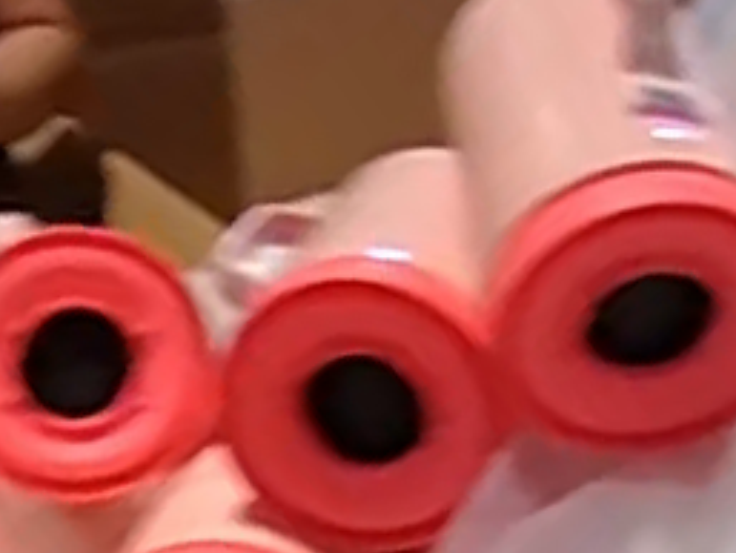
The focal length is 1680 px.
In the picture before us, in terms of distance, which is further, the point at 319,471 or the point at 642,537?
the point at 319,471

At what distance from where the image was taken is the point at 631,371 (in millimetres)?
679

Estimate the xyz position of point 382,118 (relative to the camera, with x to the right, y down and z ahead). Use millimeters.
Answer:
(12, -121, 1303)

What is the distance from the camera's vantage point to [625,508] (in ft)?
2.10

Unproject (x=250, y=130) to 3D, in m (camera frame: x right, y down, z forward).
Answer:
(-0.091, -0.114, 1.347)

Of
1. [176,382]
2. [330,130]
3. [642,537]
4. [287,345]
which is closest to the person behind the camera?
[642,537]

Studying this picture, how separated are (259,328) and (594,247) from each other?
159mm

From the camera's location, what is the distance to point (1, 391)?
32.18 inches

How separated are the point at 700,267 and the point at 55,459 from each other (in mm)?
331

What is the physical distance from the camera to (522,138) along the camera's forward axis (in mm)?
743

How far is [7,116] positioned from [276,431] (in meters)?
0.84

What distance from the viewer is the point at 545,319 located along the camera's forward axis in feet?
2.21

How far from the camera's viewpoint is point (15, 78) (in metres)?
1.50

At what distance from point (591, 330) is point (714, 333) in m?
0.05

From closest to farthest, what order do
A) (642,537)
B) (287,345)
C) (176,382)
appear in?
(642,537) → (287,345) → (176,382)

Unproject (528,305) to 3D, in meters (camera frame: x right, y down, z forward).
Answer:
(0.064, 0.011, 0.673)

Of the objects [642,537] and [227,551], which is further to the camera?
[227,551]

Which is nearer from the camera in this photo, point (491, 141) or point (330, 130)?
point (491, 141)

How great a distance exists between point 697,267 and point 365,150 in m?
0.68

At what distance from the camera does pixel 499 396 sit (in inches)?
27.47

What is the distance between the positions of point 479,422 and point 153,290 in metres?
0.21

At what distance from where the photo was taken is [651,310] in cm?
66.4

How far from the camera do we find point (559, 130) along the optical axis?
2.349 ft
